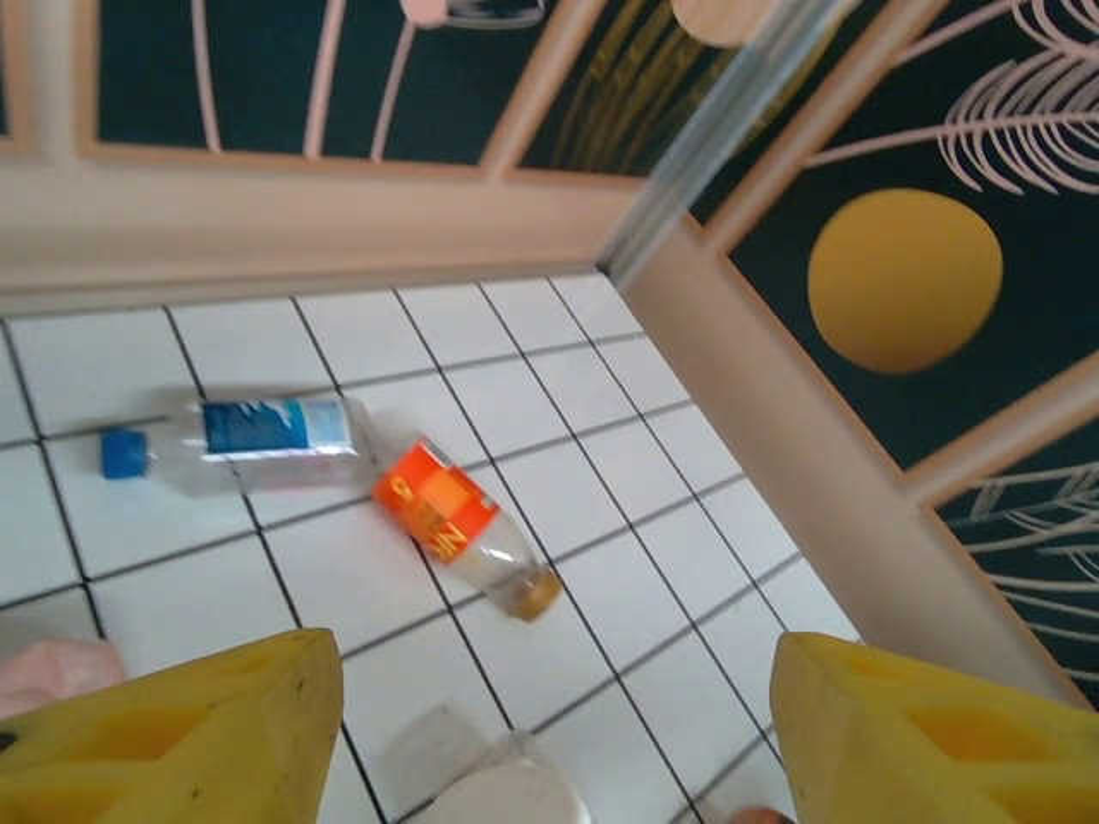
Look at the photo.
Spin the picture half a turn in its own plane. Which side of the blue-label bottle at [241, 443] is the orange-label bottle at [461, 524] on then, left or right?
left
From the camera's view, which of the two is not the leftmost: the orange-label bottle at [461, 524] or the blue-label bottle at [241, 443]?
the orange-label bottle
